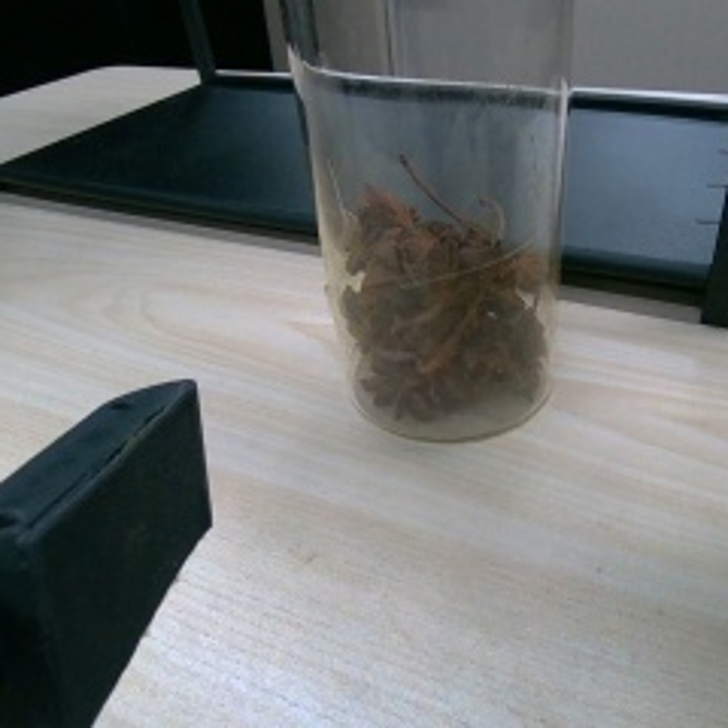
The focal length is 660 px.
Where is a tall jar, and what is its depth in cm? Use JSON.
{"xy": [432, 80], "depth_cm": 13.5}
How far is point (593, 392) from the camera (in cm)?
20.1
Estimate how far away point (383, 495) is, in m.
0.172
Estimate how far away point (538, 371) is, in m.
0.189
